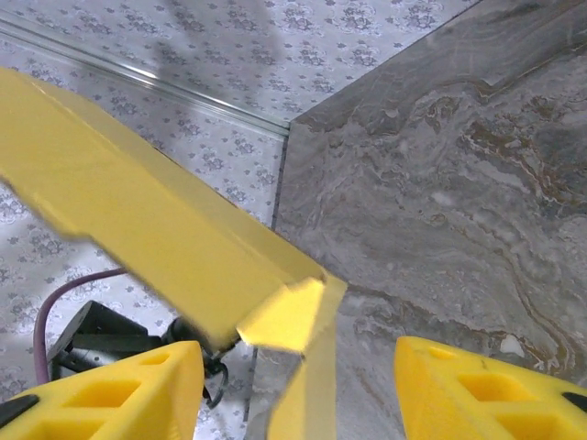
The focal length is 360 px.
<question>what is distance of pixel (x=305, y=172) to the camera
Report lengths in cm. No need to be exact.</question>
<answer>74</answer>
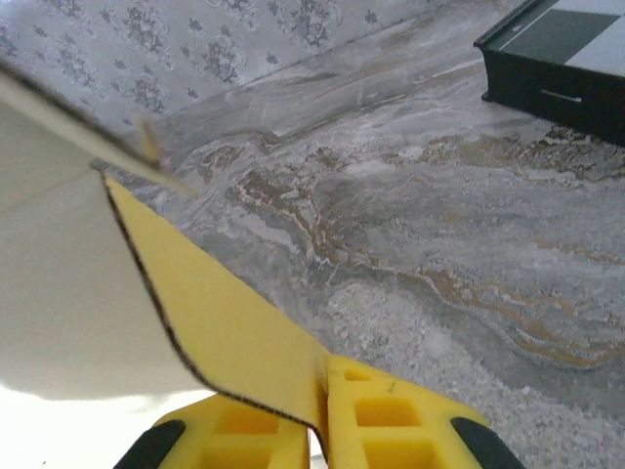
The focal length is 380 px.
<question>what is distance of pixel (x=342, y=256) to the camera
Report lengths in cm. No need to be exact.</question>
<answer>23</answer>
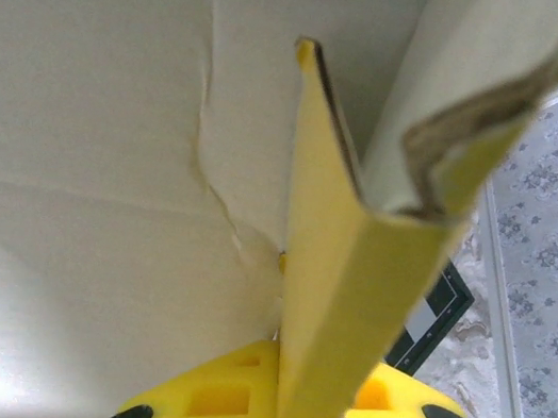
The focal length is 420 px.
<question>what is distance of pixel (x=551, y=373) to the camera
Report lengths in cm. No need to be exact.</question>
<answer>54</answer>
